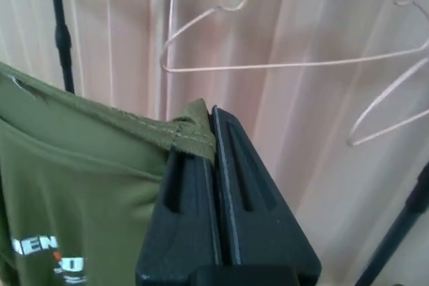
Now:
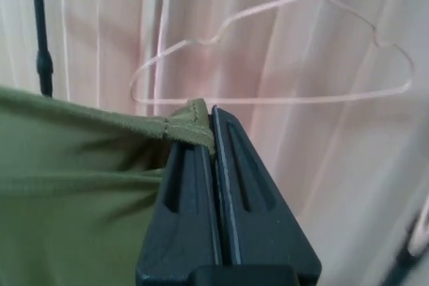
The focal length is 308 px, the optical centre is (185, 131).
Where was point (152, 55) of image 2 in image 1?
[166, 23]
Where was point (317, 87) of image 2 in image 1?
[330, 48]
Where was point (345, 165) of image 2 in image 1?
[358, 124]
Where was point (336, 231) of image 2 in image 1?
[348, 188]
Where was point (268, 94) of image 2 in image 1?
[279, 60]
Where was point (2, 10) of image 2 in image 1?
out of view
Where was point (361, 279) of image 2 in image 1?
[371, 231]
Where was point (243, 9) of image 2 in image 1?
out of view
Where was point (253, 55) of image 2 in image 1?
[266, 18]
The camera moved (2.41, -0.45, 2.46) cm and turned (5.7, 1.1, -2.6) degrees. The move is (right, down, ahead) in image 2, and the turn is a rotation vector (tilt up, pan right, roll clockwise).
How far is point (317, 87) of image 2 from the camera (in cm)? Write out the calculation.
Same point in image 1: (330, 48)
Lens distortion: small
Corrected for the turn = (330, 48) rotated by (-5.7, -1.1, 2.6) degrees = (323, 87)
Shift in x = 323 − 317 = 6 px, too small to triangulate
Estimated depth ≈ 62.4 cm
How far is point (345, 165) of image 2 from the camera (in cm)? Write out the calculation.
Same point in image 1: (358, 124)
Lens distortion: small
Corrected for the turn = (358, 124) rotated by (-5.7, -1.1, 2.6) degrees = (350, 162)
Shift in x = 350 − 345 = 5 px, too small to triangulate
Estimated depth ≈ 66.8 cm
